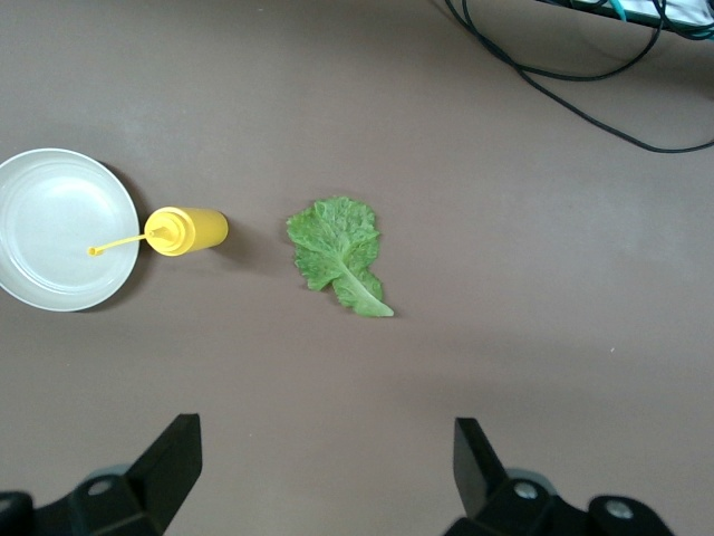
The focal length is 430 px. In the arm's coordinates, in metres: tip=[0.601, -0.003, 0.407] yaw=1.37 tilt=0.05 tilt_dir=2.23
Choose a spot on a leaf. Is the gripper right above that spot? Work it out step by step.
Leaf: pixel (333, 233)
Where the gripper would land: (339, 292)
Gap right in the picture ≈ -0.006 m
Gap up in the picture ≈ 0.074 m
Picture right, in the arm's axes = (cos(yaw), sin(yaw)) = (cos(1.37), sin(1.37)) = (0.199, 0.980)
Picture up, in the arm's axes = (-sin(yaw), cos(yaw)) = (-0.980, 0.199)
Move = gap right * picture right + gap up * picture up = -0.006 * (0.199, 0.980) + 0.074 * (-0.980, 0.199) = (-0.074, 0.009) m
New position = tip + move = (0.601, -0.003) + (-0.074, 0.009) = (0.527, 0.006) m
Length of the move = sqrt((-0.074)^2 + 0.009^2) = 0.075 m
Lined up (within 0.02 m)? 0.075 >= 0.02, so no
